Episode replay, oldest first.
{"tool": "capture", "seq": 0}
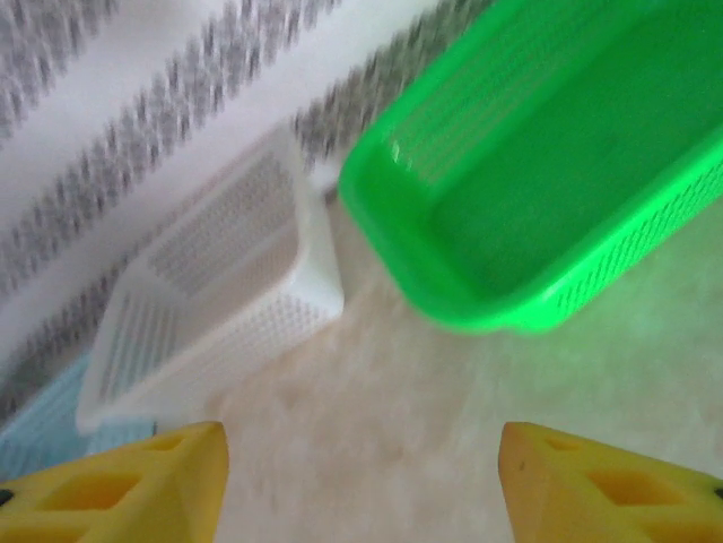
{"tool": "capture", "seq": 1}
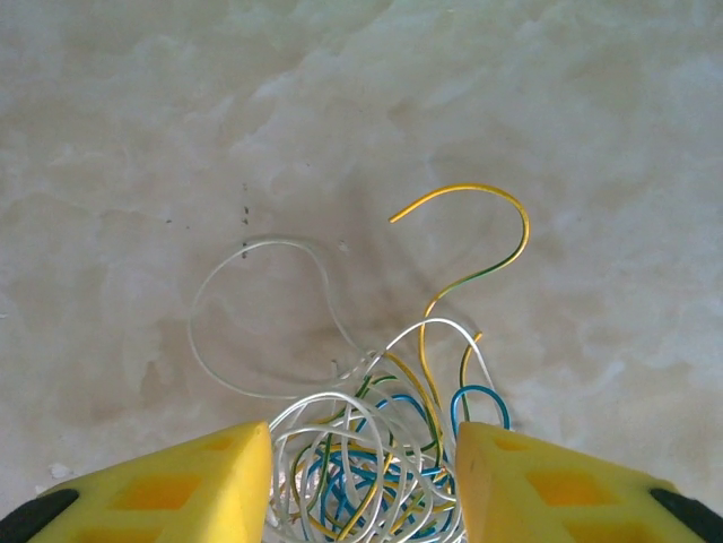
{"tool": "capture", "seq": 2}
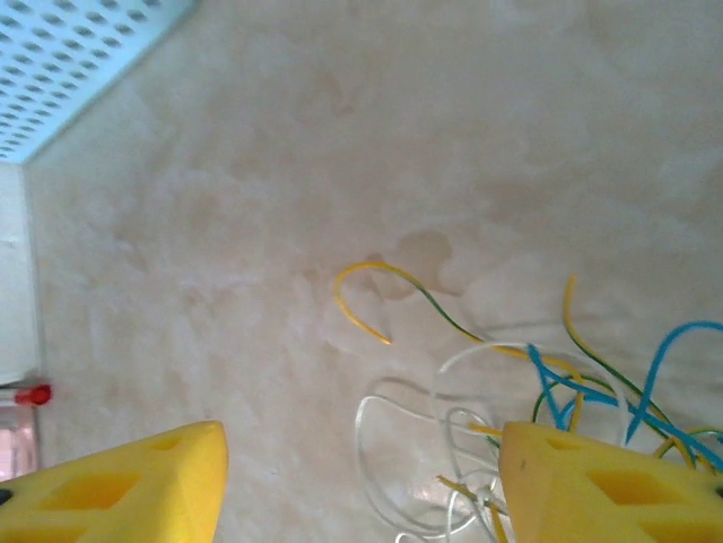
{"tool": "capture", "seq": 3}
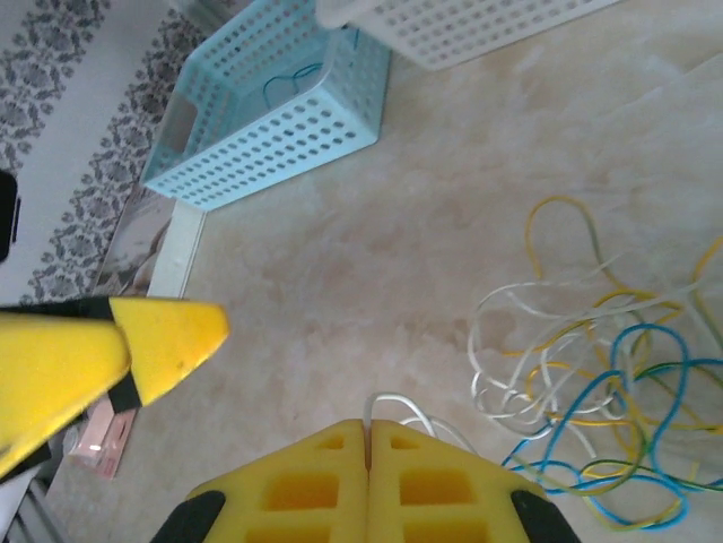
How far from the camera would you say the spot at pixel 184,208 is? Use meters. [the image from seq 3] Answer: Looks like 0.528 m.
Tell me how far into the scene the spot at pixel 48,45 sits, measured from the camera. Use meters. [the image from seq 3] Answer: 0.573 m.
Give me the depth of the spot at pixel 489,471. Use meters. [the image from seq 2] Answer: I'd estimate 0.162 m.
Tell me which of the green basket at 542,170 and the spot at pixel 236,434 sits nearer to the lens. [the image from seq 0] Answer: The green basket at 542,170.
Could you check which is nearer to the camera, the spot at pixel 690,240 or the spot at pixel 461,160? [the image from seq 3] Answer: The spot at pixel 690,240 is closer.
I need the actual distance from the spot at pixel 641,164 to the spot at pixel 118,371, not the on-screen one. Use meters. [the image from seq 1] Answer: 0.226 m or so.
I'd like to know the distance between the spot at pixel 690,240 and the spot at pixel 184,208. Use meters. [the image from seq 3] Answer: Just about 0.490 m.
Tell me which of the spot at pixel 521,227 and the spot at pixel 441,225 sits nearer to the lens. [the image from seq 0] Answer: The spot at pixel 521,227 is nearer the lens.
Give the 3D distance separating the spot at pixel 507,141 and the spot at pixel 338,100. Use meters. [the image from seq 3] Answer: The distance is about 0.133 m.
